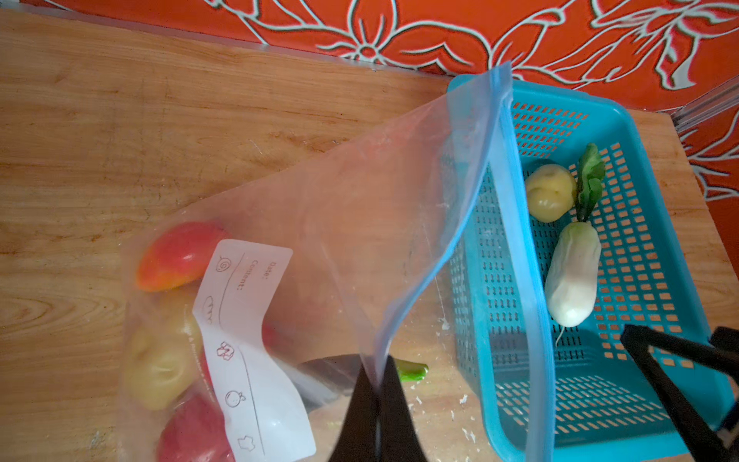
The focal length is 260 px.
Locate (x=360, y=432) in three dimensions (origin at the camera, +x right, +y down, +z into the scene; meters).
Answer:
(-0.004, 0.048, 0.063)

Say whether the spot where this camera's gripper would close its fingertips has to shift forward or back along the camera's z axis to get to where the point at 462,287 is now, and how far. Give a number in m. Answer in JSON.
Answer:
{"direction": "forward", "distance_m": 0.186}

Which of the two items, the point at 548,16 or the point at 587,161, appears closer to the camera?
the point at 587,161

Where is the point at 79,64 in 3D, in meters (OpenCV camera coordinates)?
(-0.367, -0.181, 0.320)

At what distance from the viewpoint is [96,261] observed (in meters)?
0.27

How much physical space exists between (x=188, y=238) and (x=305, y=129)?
7.49 inches

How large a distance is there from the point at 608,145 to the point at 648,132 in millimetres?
271

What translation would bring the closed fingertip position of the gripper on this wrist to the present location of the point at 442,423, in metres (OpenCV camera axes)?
(0.075, 0.158, 0.192)

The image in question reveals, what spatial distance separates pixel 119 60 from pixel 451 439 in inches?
23.17

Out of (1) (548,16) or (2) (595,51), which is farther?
(2) (595,51)

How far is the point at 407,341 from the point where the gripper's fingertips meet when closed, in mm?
227

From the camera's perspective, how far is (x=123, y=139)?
0.30m

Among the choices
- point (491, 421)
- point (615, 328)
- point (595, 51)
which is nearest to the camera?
point (491, 421)

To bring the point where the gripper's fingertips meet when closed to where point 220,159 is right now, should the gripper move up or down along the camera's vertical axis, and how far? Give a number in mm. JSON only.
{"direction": "up", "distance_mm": 123}

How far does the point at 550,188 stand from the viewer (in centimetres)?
34.8

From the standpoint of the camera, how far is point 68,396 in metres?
0.23

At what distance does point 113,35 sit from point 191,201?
9.76 inches

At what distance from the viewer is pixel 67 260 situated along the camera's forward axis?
10.28 inches

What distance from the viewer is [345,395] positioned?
0.27 meters

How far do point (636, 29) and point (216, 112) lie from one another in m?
0.63

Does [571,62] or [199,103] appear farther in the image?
[571,62]

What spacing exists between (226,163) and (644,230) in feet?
1.70

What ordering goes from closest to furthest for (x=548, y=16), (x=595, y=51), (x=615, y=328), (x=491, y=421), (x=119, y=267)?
1. (x=491, y=421)
2. (x=119, y=267)
3. (x=615, y=328)
4. (x=548, y=16)
5. (x=595, y=51)

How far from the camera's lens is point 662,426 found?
229 mm

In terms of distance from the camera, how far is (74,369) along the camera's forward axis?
9.39 inches

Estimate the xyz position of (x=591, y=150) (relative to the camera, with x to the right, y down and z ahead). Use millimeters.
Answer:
(288, -89, 346)

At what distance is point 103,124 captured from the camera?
0.30m
